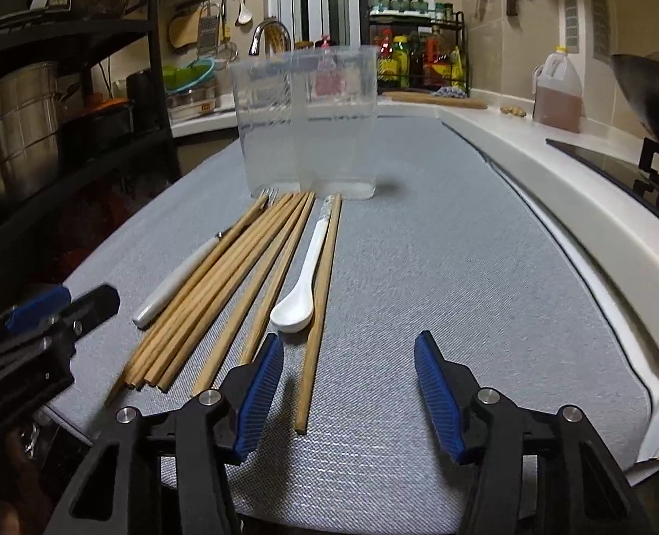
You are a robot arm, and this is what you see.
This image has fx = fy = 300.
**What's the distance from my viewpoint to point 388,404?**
It's roughly 11.9 cm from the lens.

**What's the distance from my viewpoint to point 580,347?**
It's roughly 12.2 cm from the lens.

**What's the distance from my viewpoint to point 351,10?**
It's roughly 99.3 cm from the lens.

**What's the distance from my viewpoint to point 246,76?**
It's roughly 24.2 cm from the lens.

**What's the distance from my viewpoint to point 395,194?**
It's roughly 29.9 cm from the lens.

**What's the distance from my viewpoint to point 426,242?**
It's roughly 22.0 cm from the lens.

